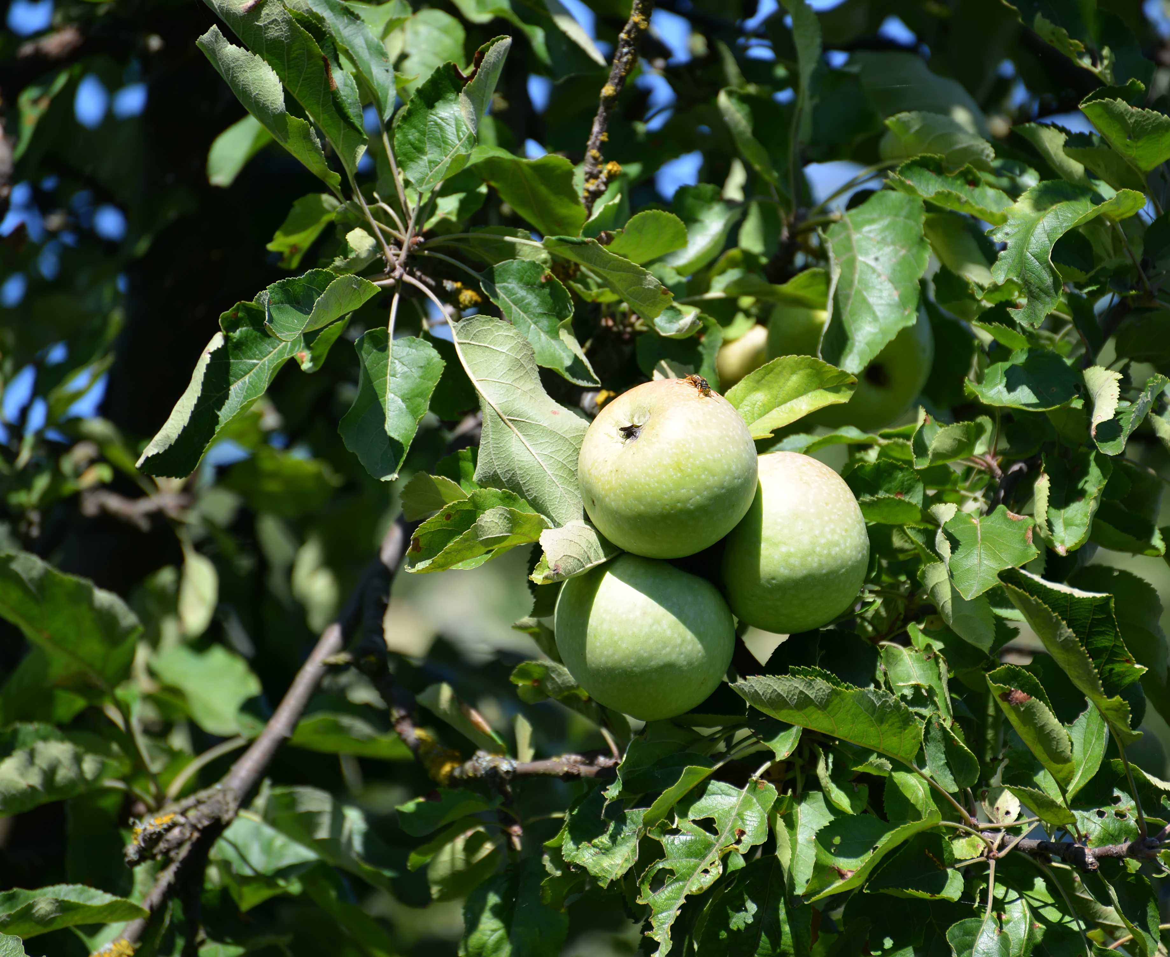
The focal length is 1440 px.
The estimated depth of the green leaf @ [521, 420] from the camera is 0.532 meters.
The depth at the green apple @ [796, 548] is 0.499 meters.
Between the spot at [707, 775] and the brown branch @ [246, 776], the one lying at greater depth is the brown branch @ [246, 776].
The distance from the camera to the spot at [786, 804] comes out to 0.504 meters.
